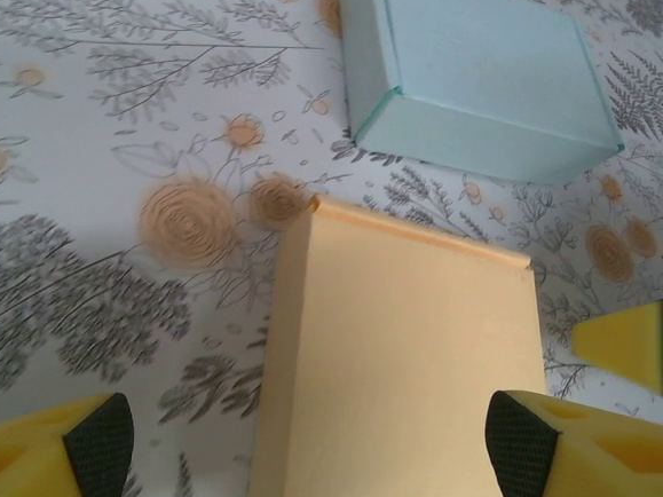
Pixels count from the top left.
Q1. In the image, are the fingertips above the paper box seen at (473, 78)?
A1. No.

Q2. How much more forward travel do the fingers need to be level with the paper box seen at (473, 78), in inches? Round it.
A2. Around 7 inches forward.

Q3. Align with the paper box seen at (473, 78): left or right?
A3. Looks like right.

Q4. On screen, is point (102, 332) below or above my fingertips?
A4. In the picture, point (102, 332) is above the fingertips.

